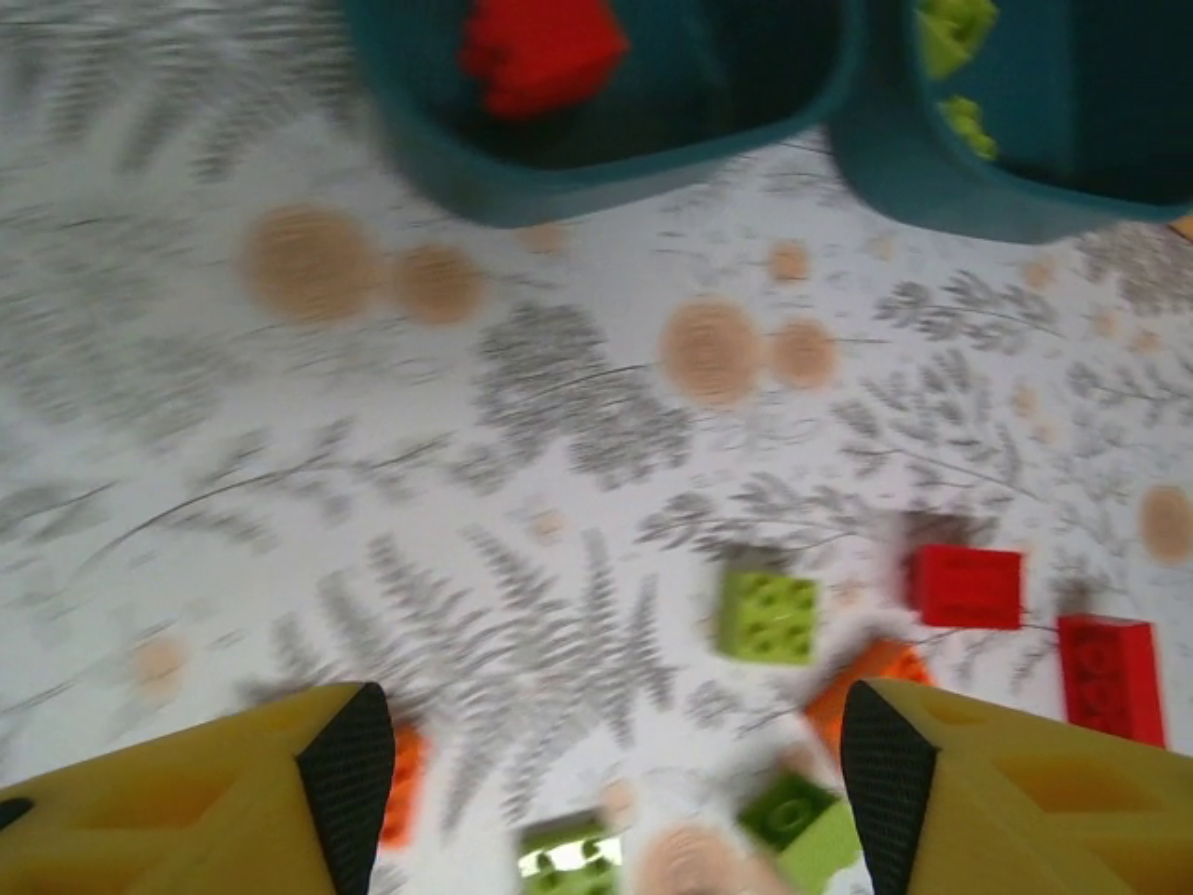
Would a 20 millimetres gap between the fingers be wide enough for the green brick at 768,610? Return a boolean. -> False
Given the location of the red lego at 1108,653, what camera-frame translation (left/right, up/down, forward/back) would bring the green brick at 768,610 to it? [millimeters] -> 156 millimetres to the right / 29 millimetres down / 47 millimetres forward.
